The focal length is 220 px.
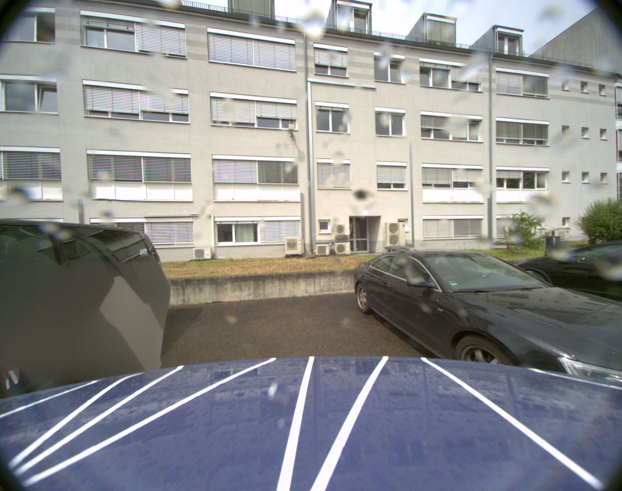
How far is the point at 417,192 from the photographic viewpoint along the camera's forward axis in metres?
12.6

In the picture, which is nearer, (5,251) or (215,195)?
(5,251)

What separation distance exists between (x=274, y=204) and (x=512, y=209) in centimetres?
1499

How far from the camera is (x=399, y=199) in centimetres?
1241

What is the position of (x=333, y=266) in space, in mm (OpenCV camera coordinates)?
(842, 738, 8705)

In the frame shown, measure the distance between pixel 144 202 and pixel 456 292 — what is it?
12559 mm

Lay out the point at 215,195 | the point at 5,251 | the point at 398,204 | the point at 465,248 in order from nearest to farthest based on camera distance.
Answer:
the point at 5,251 < the point at 215,195 < the point at 398,204 < the point at 465,248

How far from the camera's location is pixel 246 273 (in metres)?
7.36

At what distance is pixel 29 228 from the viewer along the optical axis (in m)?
10.1

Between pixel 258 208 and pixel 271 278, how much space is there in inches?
229

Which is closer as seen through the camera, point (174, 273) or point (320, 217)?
point (174, 273)

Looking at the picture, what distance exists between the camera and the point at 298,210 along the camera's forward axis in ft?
37.5

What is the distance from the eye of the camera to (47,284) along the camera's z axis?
2.28m

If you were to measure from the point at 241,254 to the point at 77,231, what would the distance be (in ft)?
23.1

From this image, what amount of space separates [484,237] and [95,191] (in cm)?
2101

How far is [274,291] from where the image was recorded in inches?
232

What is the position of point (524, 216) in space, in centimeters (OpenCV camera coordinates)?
(1115, -166, 1147)

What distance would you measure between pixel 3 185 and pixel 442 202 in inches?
838

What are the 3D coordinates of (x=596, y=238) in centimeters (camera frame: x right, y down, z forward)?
(1443, -46, 1108)

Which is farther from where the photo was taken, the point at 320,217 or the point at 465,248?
the point at 465,248

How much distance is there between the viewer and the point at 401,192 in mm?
12414

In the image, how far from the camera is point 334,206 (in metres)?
11.8

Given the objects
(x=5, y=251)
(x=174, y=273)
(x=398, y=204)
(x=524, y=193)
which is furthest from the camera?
(x=524, y=193)
